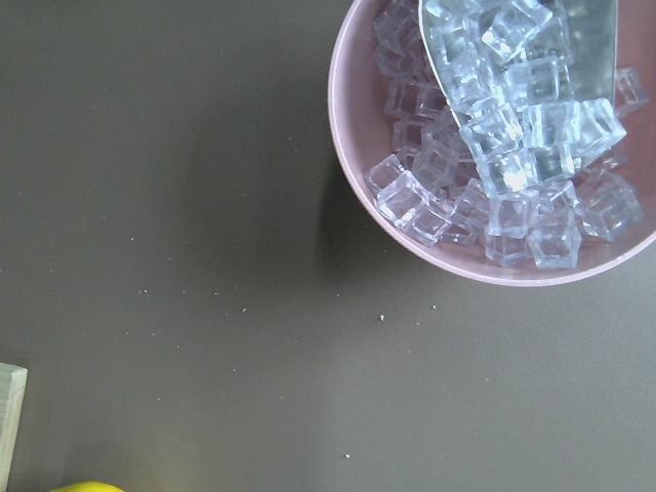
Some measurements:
distance camera pixel x=544, y=335
[centimetres] No need to be exact. Just the number.
33
How much is the distance from the ice bowl at x=340, y=114 to pixel x=231, y=88 in centimetres? No need to be exact. Just the number.
13
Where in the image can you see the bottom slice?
no bottom slice visible
